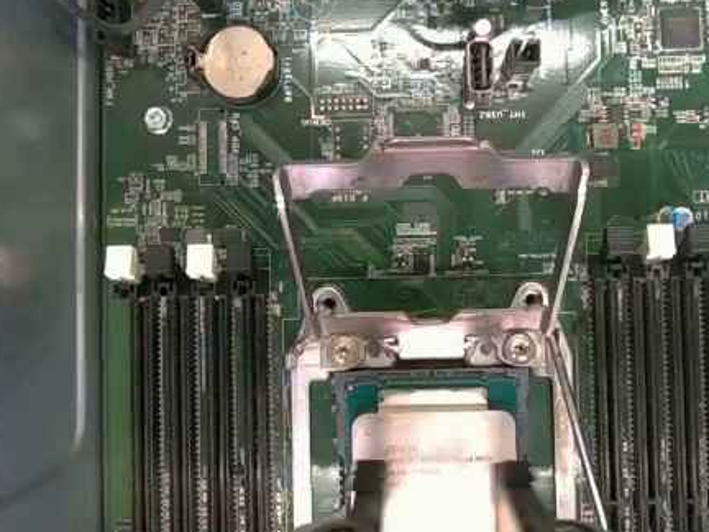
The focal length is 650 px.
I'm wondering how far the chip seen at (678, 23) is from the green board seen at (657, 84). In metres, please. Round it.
0.02 m

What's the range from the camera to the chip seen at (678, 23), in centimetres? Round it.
18 cm

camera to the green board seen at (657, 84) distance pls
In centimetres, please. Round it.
18 cm

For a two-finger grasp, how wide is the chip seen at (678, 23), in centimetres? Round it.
1 cm

